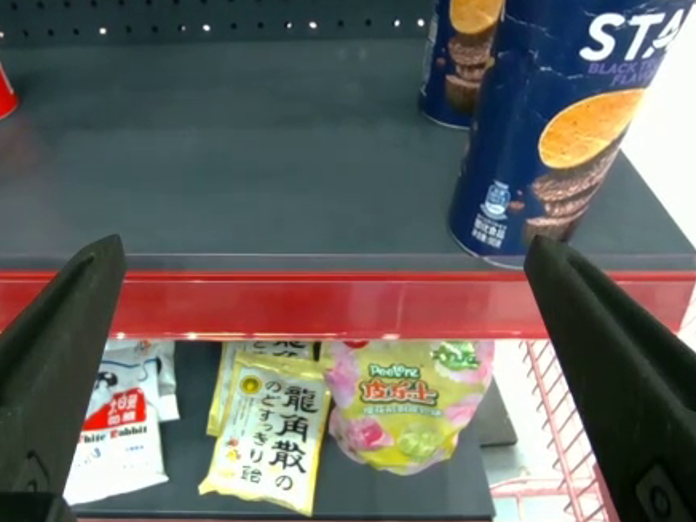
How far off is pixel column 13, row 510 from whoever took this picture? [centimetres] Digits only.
5.6
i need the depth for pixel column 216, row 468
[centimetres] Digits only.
60.2
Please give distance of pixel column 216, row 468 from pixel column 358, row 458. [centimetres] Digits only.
17.3
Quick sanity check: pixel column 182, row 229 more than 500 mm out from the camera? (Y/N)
N
